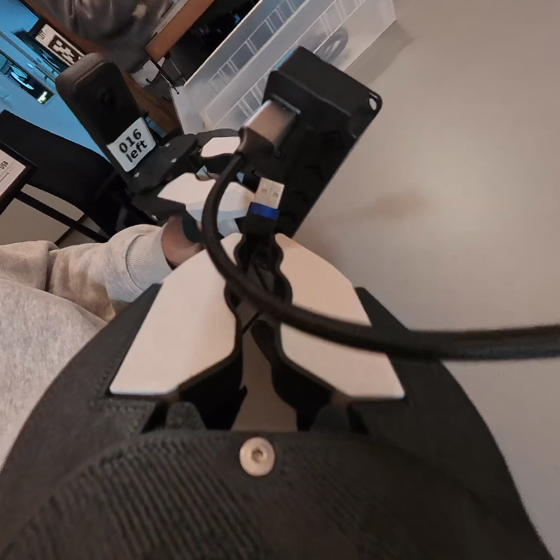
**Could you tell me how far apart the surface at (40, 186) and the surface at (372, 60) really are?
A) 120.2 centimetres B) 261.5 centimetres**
A

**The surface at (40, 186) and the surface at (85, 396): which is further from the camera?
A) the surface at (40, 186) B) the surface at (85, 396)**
A

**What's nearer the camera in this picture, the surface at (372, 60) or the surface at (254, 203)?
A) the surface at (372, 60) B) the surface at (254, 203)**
B

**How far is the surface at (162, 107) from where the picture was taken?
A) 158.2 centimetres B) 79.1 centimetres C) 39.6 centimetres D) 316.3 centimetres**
A

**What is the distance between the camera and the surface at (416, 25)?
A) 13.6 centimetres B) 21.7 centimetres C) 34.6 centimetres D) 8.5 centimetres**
C

